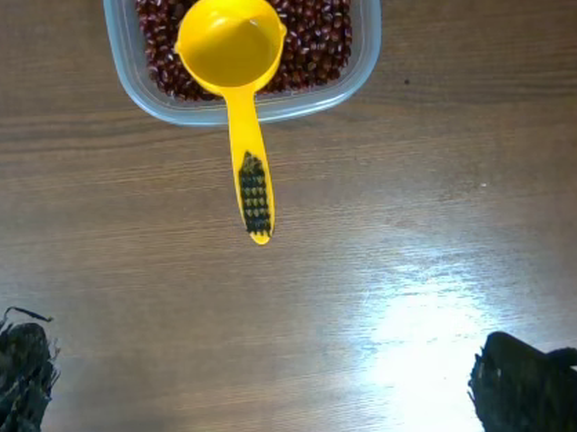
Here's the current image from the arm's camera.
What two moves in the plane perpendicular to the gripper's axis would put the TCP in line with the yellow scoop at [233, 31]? left 2.3 centimeters, up 4.4 centimeters
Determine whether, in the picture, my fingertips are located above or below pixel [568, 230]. below
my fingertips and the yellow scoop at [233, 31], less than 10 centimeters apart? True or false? false
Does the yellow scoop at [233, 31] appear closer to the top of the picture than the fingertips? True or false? true
